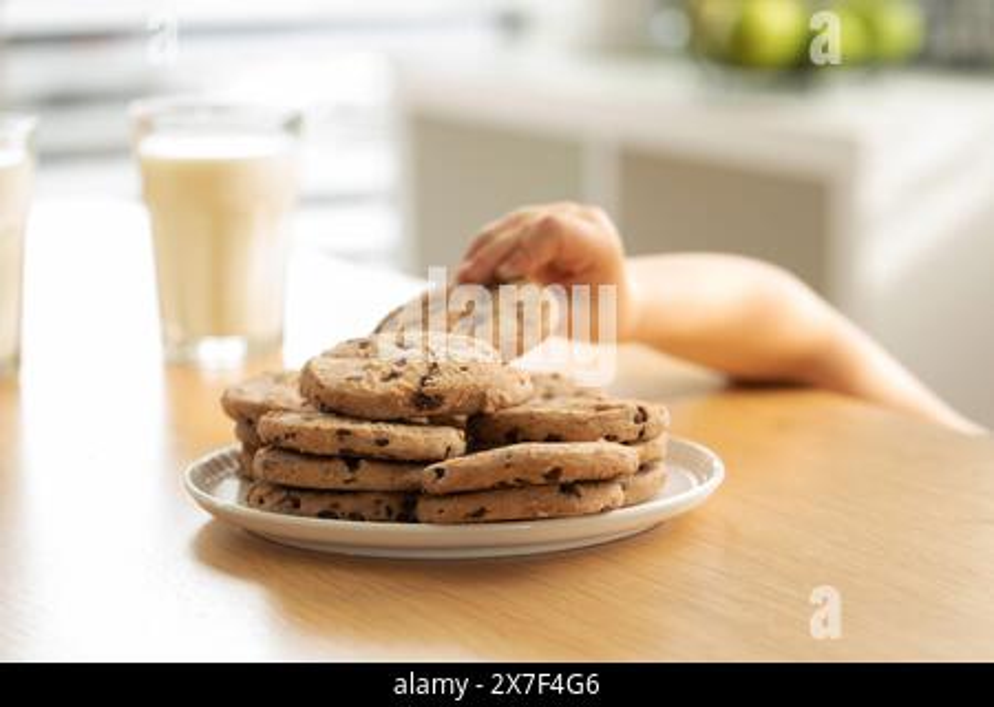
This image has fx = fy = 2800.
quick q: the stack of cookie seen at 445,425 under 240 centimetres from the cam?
yep
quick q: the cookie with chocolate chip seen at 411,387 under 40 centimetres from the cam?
nope
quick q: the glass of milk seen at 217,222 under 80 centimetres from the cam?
nope
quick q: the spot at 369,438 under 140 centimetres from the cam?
yep
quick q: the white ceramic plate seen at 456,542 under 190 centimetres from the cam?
yep
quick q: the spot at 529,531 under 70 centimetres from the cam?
nope
